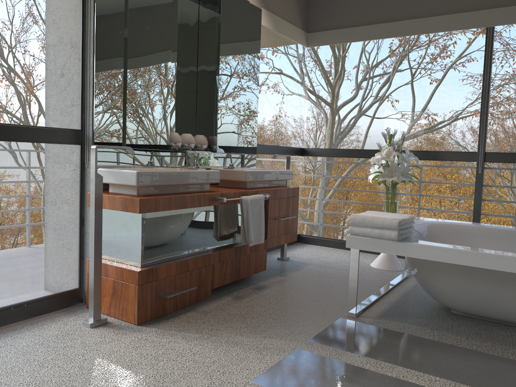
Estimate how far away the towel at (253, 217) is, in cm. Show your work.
Edges: (252, 195), (252, 245)
Actual size ≈ 36.4 cm
Size in the image = 245 − 195 = 50 px
Focal length ≈ 450 px
Distance = focal length × actual size / size in the image = 450 × 36.4 / 50 = 327.6 cm
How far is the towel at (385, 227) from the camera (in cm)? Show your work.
Edges: (348, 222), (413, 228)
Actual size ≈ 40.2 cm
Size in the image = √((413 − 348)² + (228 − 222)²) = 65 px
Distance = focal length × actual size / size in the image = 450 × 40.2 / 65 = 278.3 cm
